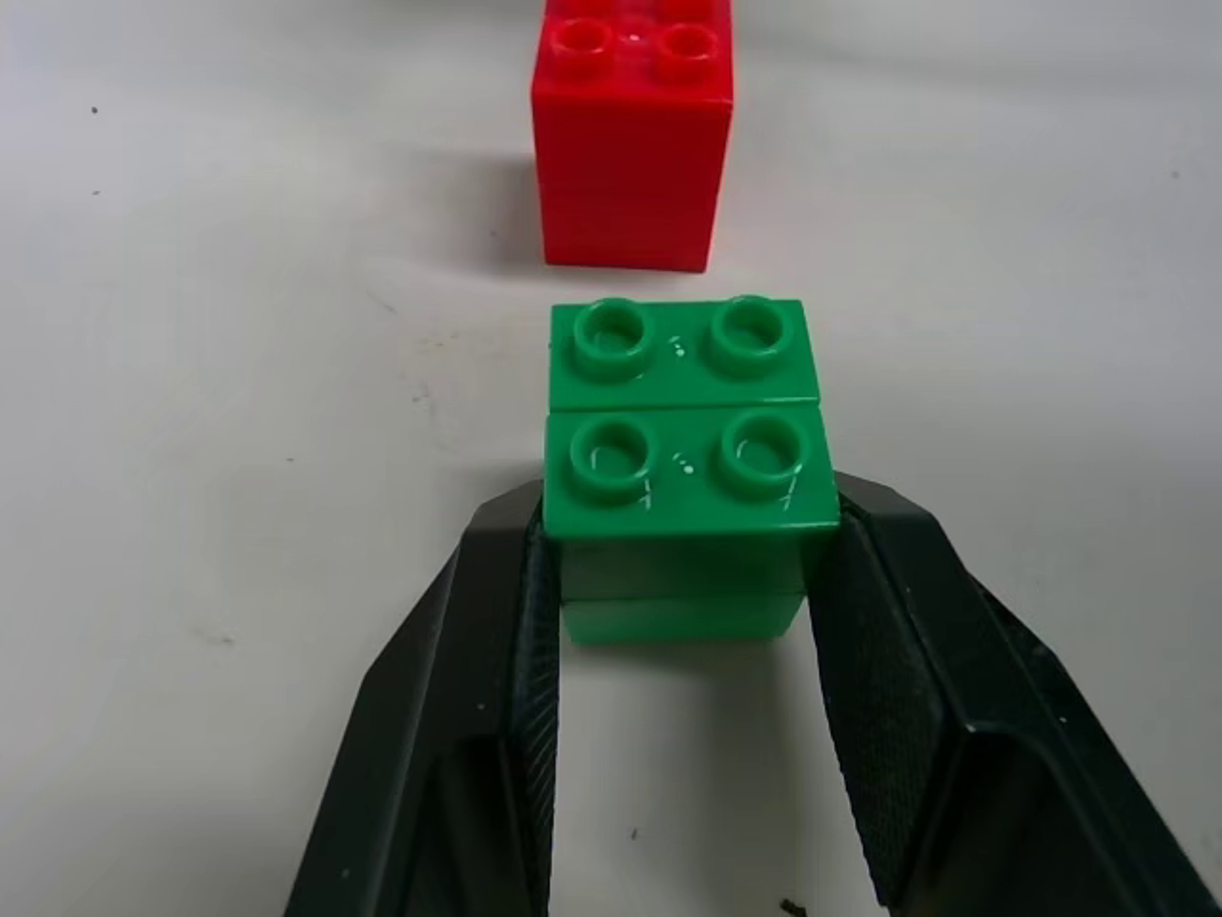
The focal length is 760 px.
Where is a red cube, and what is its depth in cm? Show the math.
Location: (634, 130)
Edges: (533, 136), (728, 136)
Apparent size = 728 - 533 = 195 px
Real size: about 2.8 cm
Distance from the camera = focal length * real size / apparent size = 760 * 2.8 / 195 = 10.9 cm
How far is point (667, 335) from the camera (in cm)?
9.2
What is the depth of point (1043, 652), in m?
0.065
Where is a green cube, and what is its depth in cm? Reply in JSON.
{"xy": [686, 470], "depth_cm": 8.3}
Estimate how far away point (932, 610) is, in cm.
6.6
